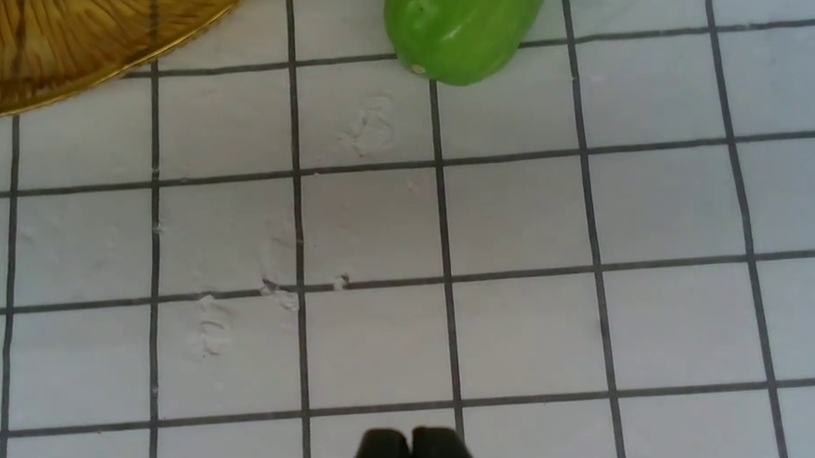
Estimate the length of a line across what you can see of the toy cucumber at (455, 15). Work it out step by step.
Real size ≈ 4.9 cm
Edge pixels: (384, 15), (536, 15)
Apparent size = 536 − 384 = 152 px
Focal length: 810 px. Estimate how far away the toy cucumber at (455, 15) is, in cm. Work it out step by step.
Depth = focal length × real size ÷ apparent size = 810 × 4.9 ÷ 152 = 26.1 cm
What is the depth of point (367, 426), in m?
0.26
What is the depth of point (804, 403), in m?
0.25
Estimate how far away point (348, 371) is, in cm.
26.0
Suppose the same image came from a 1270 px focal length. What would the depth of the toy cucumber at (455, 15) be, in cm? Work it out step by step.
Depth = focal length × real size ÷ apparent size = 1270 × 4.9 ÷ 152 = 40.9 cm
